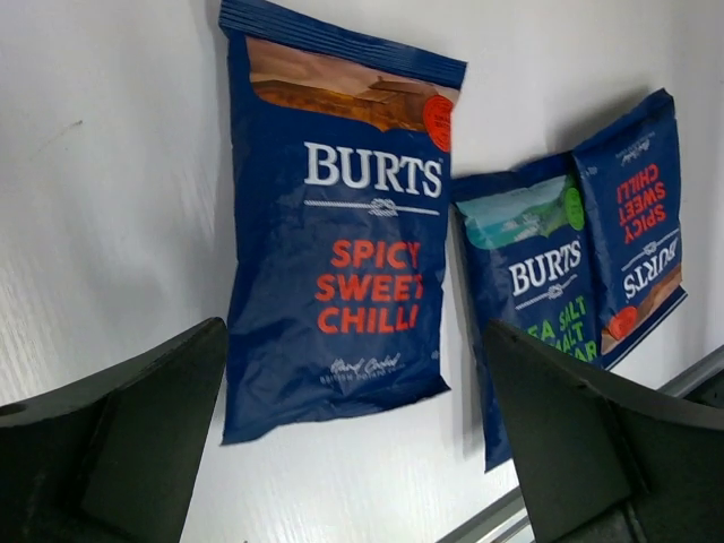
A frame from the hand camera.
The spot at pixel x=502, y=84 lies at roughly 11.1in from the camera.
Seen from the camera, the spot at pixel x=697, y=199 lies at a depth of 17.1in.
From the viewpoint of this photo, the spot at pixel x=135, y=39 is 7.0in away.
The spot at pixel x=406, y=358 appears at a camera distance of 9.4in.
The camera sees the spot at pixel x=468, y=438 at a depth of 12.2in.
